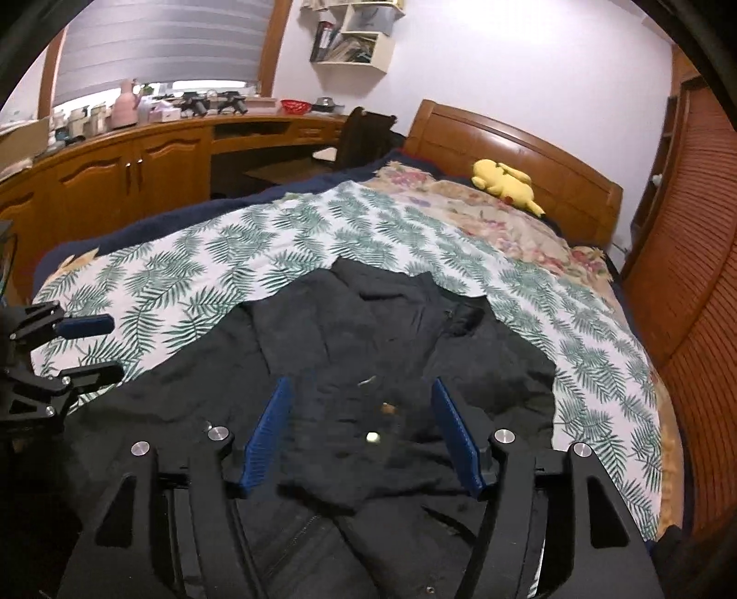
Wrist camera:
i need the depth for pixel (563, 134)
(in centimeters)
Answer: about 119.8 cm
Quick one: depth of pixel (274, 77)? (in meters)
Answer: about 1.393 m
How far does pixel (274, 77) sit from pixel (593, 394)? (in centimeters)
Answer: about 226.3 cm
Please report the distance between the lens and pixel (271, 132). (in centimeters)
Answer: about 130.6 cm
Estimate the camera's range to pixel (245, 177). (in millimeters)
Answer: about 1340 mm
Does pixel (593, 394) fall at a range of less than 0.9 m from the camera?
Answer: yes
